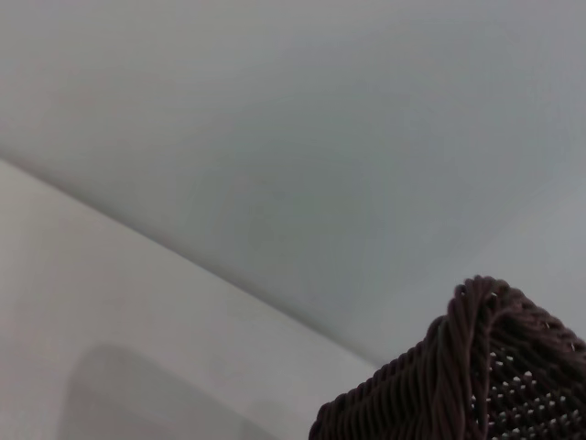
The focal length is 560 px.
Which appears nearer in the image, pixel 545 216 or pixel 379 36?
pixel 379 36

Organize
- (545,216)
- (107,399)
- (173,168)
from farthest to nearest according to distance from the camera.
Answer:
(545,216) → (173,168) → (107,399)

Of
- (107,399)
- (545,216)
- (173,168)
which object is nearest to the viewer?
(107,399)

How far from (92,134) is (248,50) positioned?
0.113 m

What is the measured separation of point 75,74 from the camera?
12.80 inches

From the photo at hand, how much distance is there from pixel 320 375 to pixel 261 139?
246 mm

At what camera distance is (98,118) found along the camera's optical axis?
35.1cm

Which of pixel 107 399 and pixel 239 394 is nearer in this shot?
pixel 107 399

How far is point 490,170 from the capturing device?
0.455m

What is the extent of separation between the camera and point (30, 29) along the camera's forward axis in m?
0.299

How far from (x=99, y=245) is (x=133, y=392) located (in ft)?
0.346

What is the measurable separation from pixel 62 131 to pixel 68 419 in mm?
175

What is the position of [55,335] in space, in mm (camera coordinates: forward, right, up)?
(299, -123, -60)

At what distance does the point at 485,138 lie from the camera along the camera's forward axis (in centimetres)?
42.9

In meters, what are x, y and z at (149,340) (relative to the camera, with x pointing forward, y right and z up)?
(0.357, -0.087, -0.075)

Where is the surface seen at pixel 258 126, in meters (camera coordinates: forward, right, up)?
(0.379, -0.019, 0.066)

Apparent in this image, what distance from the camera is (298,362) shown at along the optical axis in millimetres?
501

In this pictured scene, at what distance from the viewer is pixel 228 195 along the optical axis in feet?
1.380

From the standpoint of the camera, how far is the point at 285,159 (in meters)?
0.405

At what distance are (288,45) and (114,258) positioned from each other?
0.593 ft

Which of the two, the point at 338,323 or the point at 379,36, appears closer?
the point at 379,36

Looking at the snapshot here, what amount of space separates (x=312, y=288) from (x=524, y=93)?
0.245m

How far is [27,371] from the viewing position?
0.894 feet
